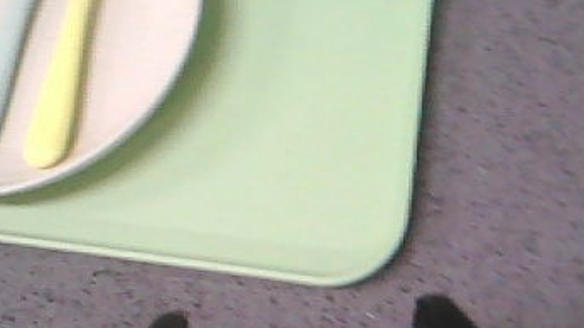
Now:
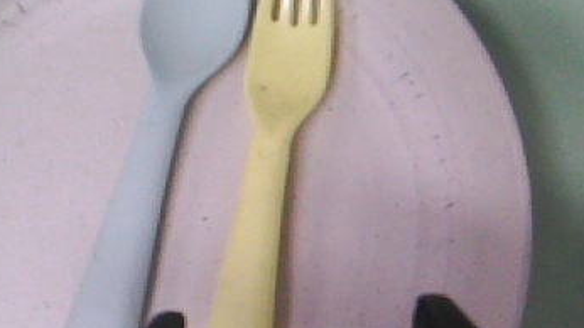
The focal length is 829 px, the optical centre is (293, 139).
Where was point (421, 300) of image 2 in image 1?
on the gripper
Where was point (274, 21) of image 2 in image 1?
out of view
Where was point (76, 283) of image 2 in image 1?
out of view
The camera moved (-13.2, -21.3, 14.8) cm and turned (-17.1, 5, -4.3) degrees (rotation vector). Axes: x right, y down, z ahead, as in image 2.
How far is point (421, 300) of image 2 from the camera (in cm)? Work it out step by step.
Match in image 1: it moves with the camera, so can't triangulate
Depth by eye ≈ 11.7 cm
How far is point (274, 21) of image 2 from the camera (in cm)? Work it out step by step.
Match in image 1: out of view, so can't triangulate
Depth by eye ≈ 24.8 cm
